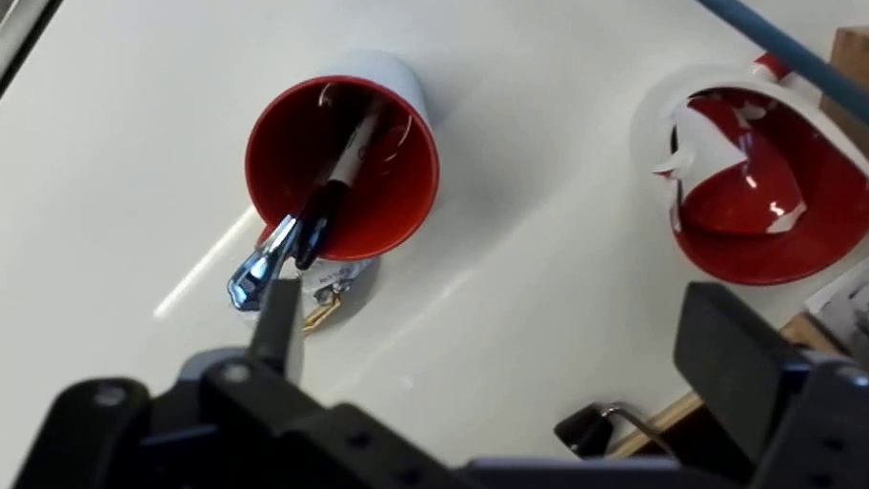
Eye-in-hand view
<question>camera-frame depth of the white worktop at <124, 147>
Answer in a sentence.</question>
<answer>From the lens, the white worktop at <124, 147> is about 44.8 cm away.</answer>
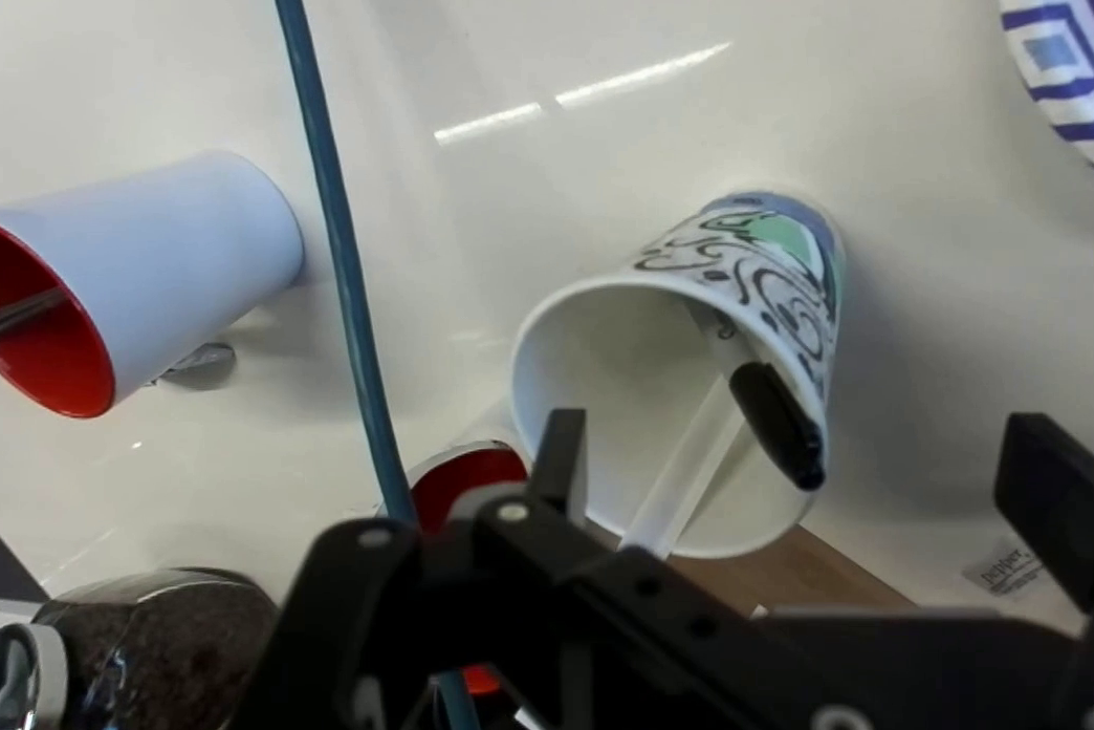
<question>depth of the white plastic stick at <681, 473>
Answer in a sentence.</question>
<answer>From the lens, the white plastic stick at <681, 473> is about 21.4 cm away.</answer>
